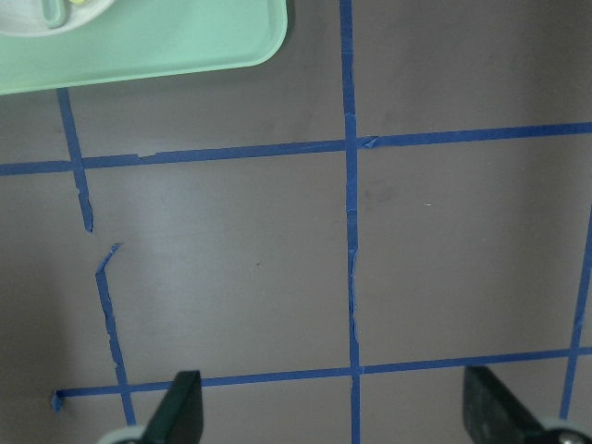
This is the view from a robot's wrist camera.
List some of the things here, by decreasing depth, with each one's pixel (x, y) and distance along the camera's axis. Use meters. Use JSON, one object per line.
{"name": "light green plastic tray", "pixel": [132, 39], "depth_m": 0.351}
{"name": "white plate", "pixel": [18, 18], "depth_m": 0.342}

